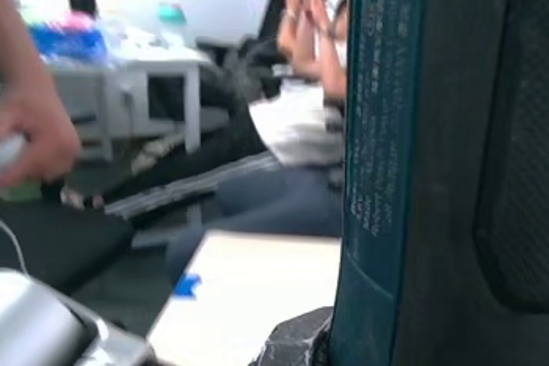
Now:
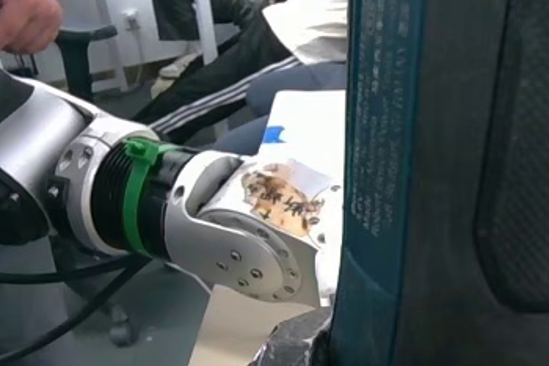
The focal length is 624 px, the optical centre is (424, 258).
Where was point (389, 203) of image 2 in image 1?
on the gripper
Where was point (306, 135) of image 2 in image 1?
[222, 293]
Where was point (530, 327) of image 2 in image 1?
on the gripper
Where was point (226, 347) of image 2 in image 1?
out of view
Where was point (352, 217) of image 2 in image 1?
on the gripper
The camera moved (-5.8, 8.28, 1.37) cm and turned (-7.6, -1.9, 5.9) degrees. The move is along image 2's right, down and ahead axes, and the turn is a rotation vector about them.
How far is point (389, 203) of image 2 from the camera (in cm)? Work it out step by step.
In image 1: it moves with the camera, so can't triangulate
Estimated depth ≈ 6.2 cm
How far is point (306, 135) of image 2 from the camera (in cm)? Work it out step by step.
In image 1: (222, 293)
Lens distortion: small
Without the rotation = (222, 293) rotated by (7.6, 1.9, -5.9) degrees = (245, 230)
Disparity in y = 230 − 135 = 95 px
Pixels from centre = 230 − 258 = -28 px
Depth = (focal length × move down − pixels from centre × move ahead) / disparity = (624 × 8.28 − (-28) × 1.37) / 95 = (5166.72 − (-38.36)) / 95 = 5205.08 / 95 = 54.8 cm
